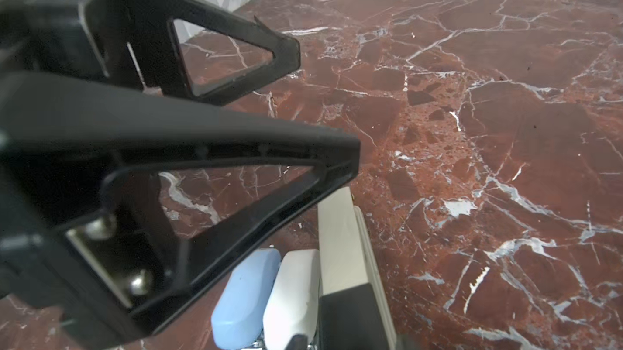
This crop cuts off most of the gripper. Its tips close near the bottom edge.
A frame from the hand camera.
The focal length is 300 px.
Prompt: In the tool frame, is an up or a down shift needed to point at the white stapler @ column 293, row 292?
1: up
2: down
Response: 2

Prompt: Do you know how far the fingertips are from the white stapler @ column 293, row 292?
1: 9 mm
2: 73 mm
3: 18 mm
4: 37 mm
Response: 2

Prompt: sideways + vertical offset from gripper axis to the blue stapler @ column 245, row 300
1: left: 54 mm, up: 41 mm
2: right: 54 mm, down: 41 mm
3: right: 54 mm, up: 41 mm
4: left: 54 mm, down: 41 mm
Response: 4

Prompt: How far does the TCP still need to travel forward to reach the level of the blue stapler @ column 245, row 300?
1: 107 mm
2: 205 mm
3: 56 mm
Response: 3

